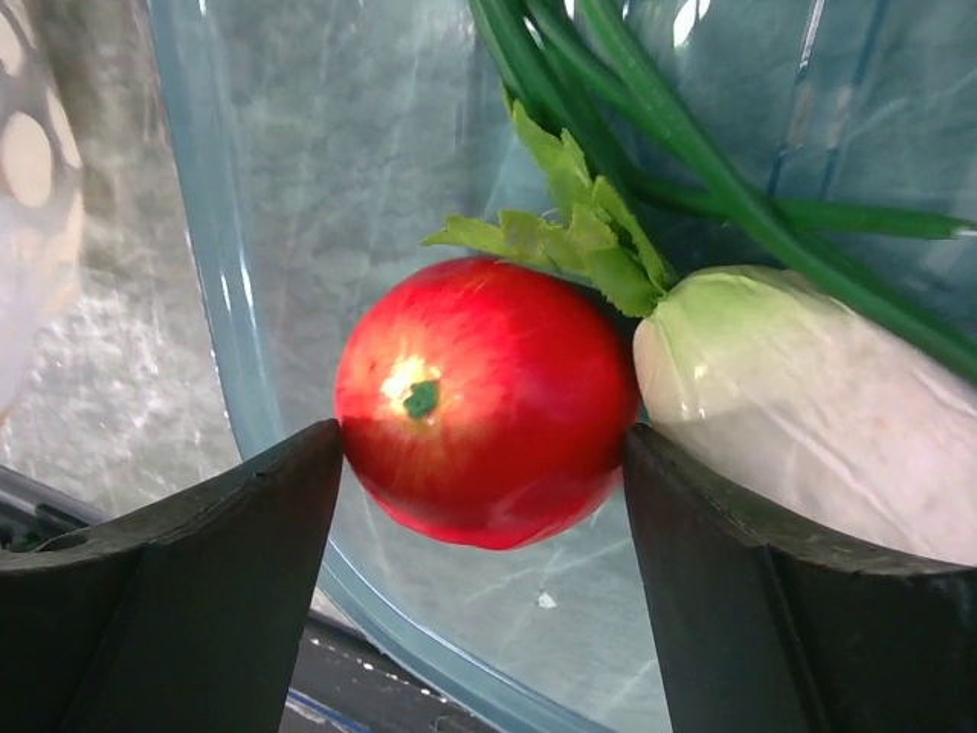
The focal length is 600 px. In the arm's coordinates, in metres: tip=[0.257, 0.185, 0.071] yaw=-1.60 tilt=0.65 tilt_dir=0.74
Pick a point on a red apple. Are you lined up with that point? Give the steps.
Red apple: pixel (486, 388)
Spot straight below the gripper: (479, 437)
Gap right in the image ≈ 0.007 m
Gap up in the image ≈ 0.018 m
Image right, in the arm's axes = (cos(yaw), sin(yaw)) = (cos(-1.60), sin(-1.60)) = (-0.029, -1.000)
Image up, in the arm's axes = (-sin(yaw), cos(yaw)) = (1.000, -0.029)
Move = gap right * image right + gap up * image up = 0.007 * (-0.029, -1.000) + 0.018 * (1.000, -0.029) = (0.018, -0.008) m
New position = tip + move = (0.257, 0.185) + (0.018, -0.008) = (0.275, 0.177) m
Length of the move = sqrt(0.018^2 + (-0.008)^2) = 0.01970 m
Lined up (within 0.02 m)? 0.01970 < 0.02, so yes
